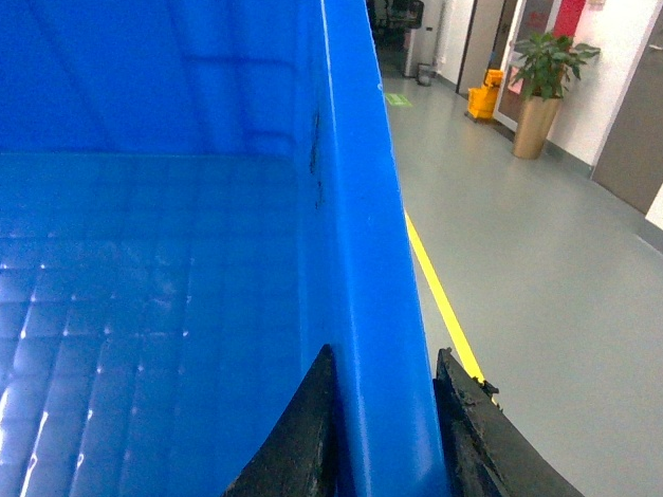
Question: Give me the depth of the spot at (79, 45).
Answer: 0.229 m.

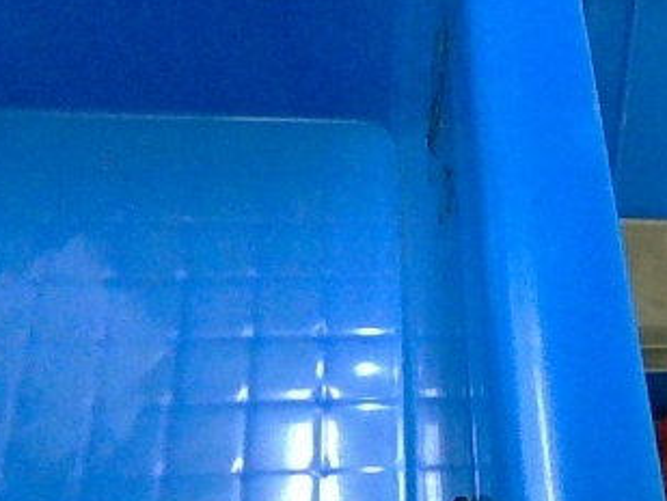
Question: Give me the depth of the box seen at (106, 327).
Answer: 0.267 m.

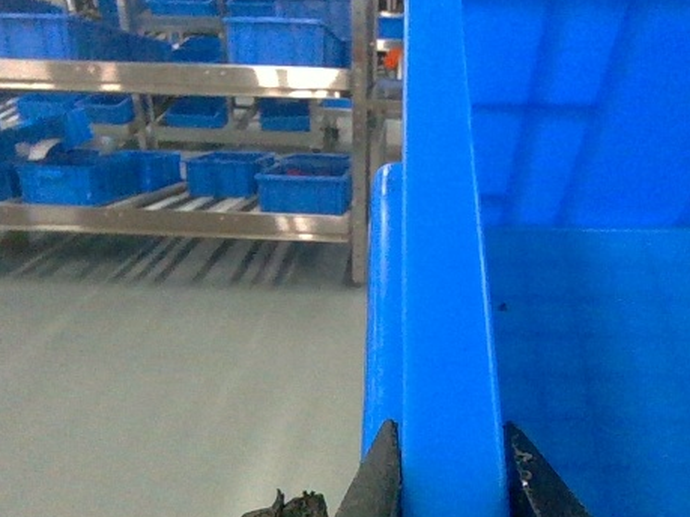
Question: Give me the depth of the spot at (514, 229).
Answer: 0.307 m.

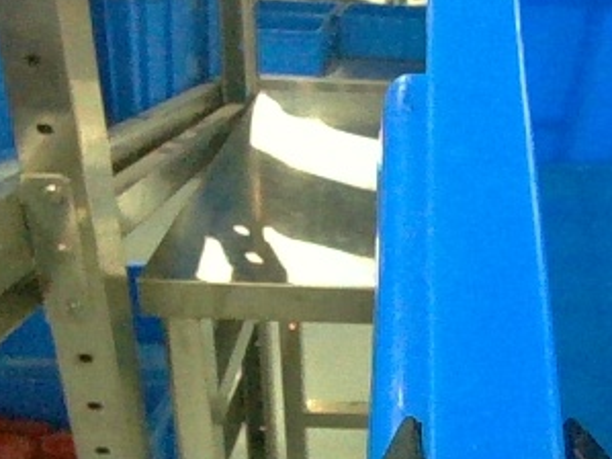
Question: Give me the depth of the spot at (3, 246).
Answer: 0.619 m.

